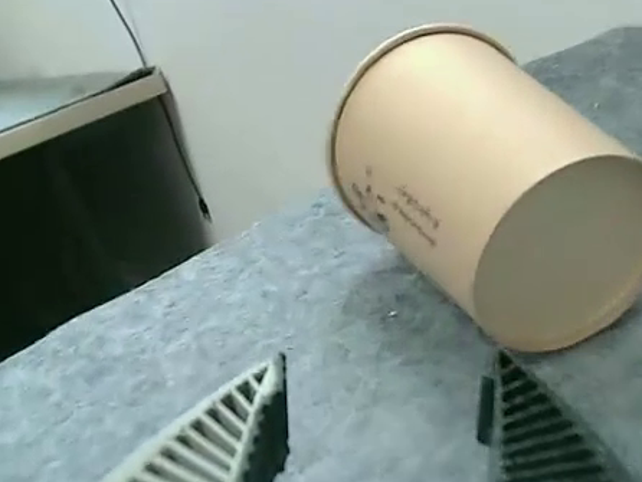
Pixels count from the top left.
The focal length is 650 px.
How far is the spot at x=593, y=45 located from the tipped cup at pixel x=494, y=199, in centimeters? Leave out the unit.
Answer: 22.6
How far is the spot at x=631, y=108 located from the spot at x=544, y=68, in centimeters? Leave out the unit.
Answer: 7.1
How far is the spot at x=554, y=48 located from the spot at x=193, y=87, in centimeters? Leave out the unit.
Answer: 42.4
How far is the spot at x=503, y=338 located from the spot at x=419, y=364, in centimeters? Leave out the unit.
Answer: 2.5
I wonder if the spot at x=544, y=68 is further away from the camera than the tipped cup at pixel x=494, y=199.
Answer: yes
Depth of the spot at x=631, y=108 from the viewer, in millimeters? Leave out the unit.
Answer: 262
